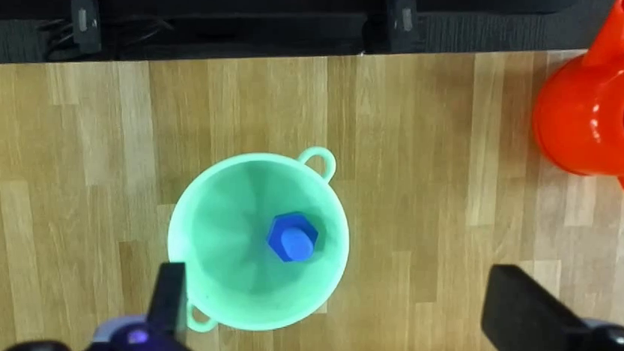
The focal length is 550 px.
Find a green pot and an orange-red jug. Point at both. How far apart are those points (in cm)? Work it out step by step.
Green pot: pixel (230, 253), depth ≈ 53.5 cm
Orange-red jug: pixel (619, 113), depth ≈ 42.7 cm
Difference across the image ≈ 32.4 cm
Depth difference = 53.5 − 42.7 = 10.8 cm
Straight-line distance = √(difference across the image² + depth difference²) = √(32.4² + 10.8²) = 34.2 cm
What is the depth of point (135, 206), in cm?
52.2
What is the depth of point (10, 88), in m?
0.50
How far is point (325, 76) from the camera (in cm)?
50.3
